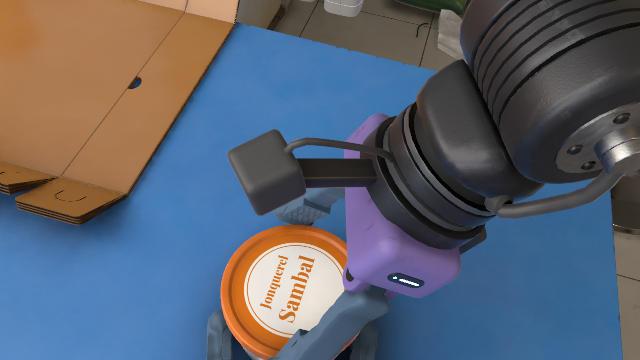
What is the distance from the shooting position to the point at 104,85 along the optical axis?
507 millimetres

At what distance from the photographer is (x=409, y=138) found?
0.725 feet

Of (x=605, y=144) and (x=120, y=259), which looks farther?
(x=120, y=259)

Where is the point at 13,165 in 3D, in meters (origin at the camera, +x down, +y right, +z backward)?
(-0.012, -0.256, -0.439)

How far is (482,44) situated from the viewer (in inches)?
7.71

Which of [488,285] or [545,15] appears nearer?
[545,15]

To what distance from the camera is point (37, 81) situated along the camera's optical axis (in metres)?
0.504

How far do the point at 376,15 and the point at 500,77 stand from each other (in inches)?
68.75

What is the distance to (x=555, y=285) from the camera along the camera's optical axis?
0.413 metres

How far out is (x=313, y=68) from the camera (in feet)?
1.813

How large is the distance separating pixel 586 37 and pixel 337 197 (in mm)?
193

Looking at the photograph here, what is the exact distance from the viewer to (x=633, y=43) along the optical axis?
6.23 inches

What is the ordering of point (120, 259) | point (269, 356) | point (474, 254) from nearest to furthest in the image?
point (269, 356) < point (120, 259) < point (474, 254)

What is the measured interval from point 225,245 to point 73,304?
115mm

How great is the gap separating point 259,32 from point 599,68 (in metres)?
0.470

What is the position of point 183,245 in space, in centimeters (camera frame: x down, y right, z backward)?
(5.1, -10.7, -41.0)

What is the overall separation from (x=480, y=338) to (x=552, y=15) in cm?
27.1

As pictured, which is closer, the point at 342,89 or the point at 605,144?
the point at 605,144

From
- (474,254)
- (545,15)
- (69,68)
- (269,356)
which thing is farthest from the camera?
(69,68)

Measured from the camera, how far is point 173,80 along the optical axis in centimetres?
51.9

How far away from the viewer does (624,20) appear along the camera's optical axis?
0.163m

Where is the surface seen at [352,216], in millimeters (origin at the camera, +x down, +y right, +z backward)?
(18, 16, -254)

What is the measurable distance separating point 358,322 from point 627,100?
163 millimetres
